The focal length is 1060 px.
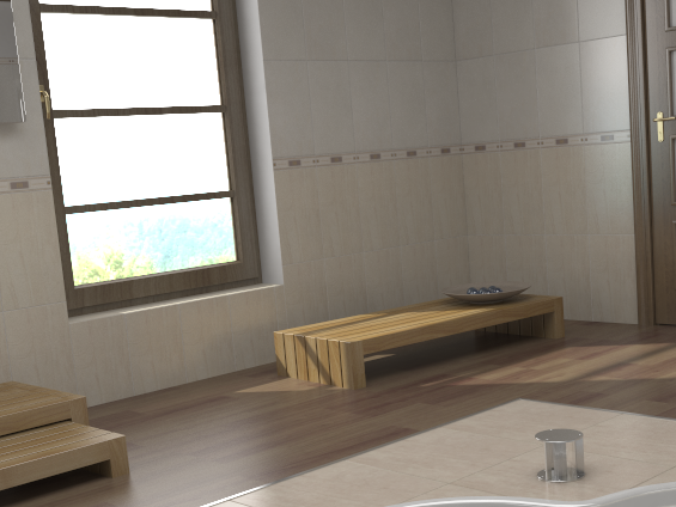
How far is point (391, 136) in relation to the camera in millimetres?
6226

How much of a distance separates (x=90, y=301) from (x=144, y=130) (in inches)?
35.2

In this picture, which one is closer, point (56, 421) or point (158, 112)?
point (56, 421)

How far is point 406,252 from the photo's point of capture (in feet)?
20.7

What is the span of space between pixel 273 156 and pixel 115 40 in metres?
0.98

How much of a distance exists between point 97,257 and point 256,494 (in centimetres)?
213

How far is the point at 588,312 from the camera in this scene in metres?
6.08

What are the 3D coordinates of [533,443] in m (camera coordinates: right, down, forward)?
(0.69, 0.67, 3.68)

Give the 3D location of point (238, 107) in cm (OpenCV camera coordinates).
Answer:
(-52, -77, 568)

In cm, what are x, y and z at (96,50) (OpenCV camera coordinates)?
(-114, -96, 515)

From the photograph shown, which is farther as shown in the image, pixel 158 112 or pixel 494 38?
pixel 494 38

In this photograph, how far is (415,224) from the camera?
6368 millimetres

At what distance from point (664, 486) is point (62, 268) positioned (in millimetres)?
3036

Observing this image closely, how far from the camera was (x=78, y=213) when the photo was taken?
16.7ft

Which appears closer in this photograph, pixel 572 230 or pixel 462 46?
pixel 572 230

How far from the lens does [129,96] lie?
5.27 meters

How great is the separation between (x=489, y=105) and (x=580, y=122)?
2.17 ft

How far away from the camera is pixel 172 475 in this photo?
3667mm

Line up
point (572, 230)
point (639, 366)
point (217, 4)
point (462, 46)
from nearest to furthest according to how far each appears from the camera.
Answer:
point (639, 366), point (217, 4), point (572, 230), point (462, 46)

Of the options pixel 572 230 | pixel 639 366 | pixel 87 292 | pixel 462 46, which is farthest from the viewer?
pixel 462 46

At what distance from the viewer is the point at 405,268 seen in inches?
248

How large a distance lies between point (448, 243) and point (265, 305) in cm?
147

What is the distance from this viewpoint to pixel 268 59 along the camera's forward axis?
5.61 m
